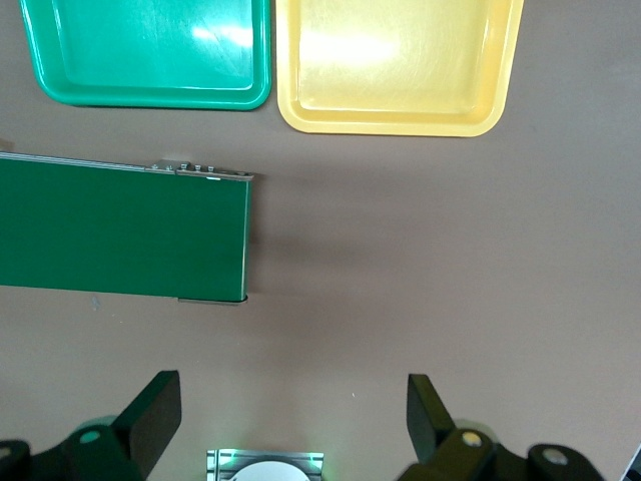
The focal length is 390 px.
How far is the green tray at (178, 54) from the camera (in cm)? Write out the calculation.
Physical span ≈ 25.1 cm
Opposite edges: (32, 55), (269, 55)
Span in pixels = 269 - 32 = 237 px
Depth = focal length × physical span / span in pixels = 390 × 25.1 / 237 = 41.3 cm
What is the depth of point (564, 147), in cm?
49.8
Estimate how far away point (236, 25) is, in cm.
42.8
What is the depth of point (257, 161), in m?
0.48
